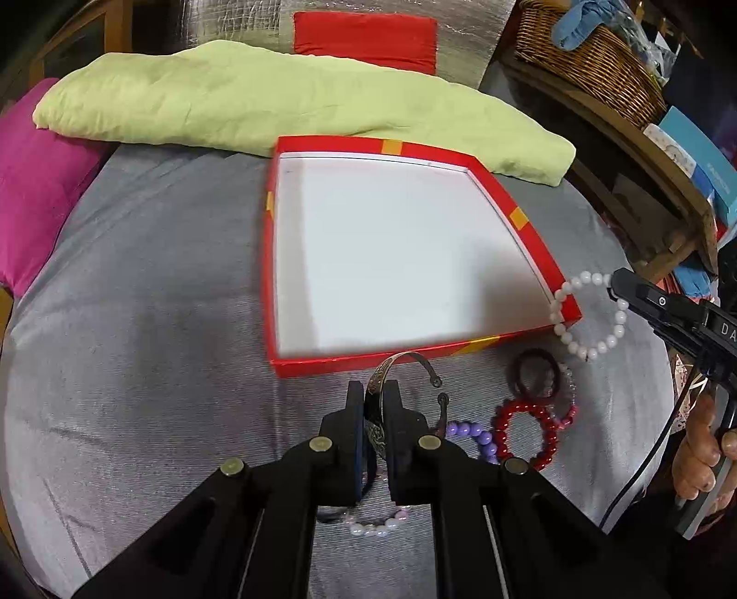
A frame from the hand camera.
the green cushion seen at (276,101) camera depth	24 centimeters.
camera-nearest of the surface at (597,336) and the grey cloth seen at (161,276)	The grey cloth seen at (161,276).
